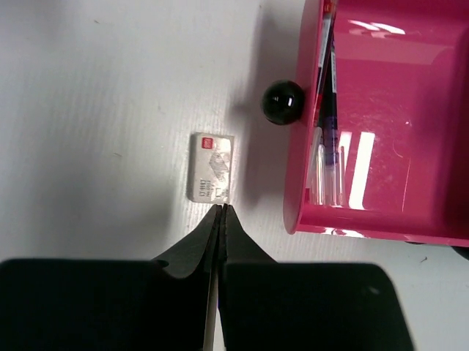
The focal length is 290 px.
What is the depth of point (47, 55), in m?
0.20
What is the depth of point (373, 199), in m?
0.22
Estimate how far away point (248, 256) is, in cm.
8.2
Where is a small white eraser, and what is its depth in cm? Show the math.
Pixel: (210, 150)
Endpoints: (207, 203), (212, 135)
Apparent span = √((212 − 207)² + (203 − 135)²) = 68 px
Actual span ≈ 5.2 cm
Depth = focal length × actual span / apparent span = 290 × 5.2 / 68 = 22.2 cm
